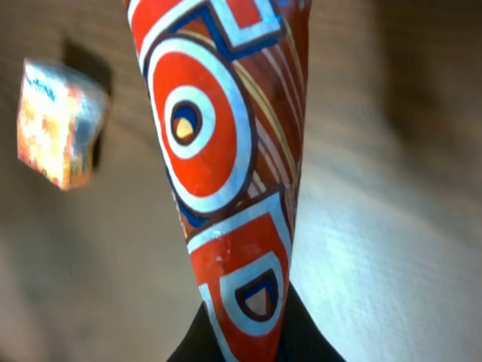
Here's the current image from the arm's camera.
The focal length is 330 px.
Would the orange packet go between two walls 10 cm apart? yes
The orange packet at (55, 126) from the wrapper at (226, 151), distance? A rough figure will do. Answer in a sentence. A string stretched from the orange packet to the wrapper would measure 20 cm.
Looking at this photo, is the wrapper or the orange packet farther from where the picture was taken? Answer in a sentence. Ranking the wrapper and the orange packet by depth, the farther comes out as the orange packet.
